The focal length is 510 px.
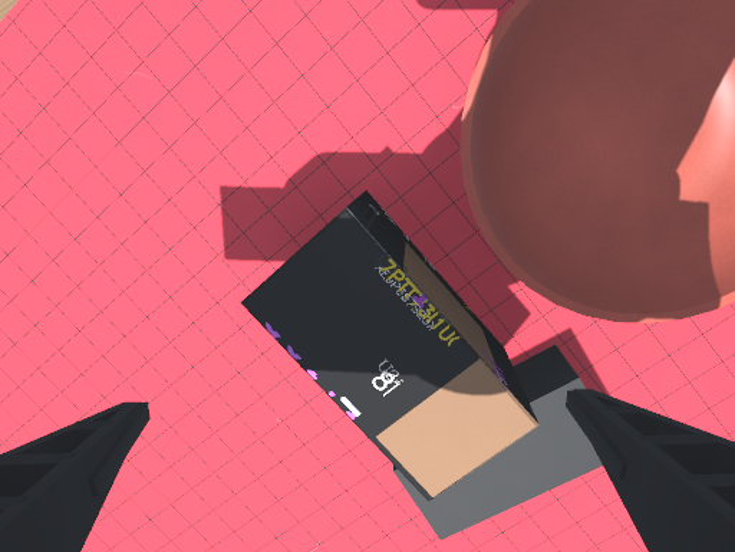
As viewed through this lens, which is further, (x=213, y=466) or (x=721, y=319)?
(x=213, y=466)

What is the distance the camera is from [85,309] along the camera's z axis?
0.208 meters

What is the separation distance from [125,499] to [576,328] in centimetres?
20.7

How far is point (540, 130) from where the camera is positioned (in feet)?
0.567

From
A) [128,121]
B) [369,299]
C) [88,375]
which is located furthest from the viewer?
[88,375]

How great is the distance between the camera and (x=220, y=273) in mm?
200

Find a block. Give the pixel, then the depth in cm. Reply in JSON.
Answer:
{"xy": [521, 462], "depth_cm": 17.5}

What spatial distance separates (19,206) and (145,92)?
70 mm

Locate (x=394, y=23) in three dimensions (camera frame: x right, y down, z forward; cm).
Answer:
(0.9, -8.5, 17.3)

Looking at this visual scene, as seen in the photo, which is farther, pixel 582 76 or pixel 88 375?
pixel 88 375

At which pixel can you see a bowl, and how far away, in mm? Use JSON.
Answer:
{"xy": [609, 154], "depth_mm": 173}

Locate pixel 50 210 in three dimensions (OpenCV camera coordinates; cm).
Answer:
(-12.3, -2.5, 20.0)

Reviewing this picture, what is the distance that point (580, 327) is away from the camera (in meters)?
0.192

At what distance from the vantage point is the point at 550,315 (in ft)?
0.630

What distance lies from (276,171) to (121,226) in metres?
0.066

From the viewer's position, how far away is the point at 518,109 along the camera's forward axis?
168 millimetres

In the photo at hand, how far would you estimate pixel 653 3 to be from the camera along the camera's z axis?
15.5 centimetres

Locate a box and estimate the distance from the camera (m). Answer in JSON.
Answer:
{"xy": [395, 348], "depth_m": 0.139}

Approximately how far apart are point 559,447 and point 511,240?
7.2 centimetres

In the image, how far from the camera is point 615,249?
0.578 ft
